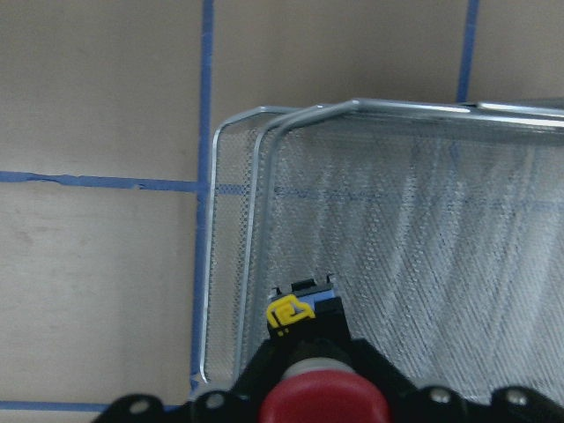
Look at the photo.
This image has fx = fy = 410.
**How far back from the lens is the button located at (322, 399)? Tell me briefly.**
That's 121 mm.

